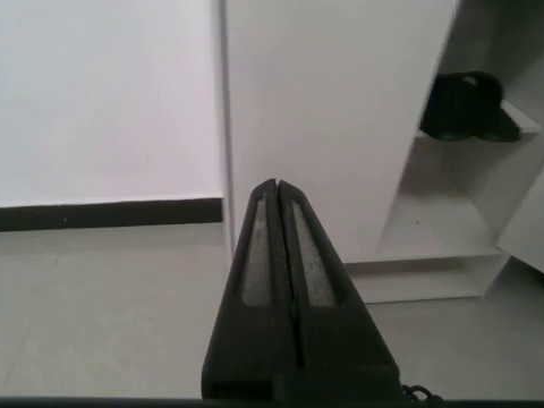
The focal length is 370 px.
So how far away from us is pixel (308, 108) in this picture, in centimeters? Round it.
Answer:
38 cm
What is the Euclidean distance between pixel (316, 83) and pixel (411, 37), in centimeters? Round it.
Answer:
9 cm
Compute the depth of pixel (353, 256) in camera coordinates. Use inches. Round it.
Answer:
21 in
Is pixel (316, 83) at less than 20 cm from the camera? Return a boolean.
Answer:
false
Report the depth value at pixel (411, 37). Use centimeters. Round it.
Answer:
35 cm
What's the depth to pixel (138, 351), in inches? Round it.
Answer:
21 in
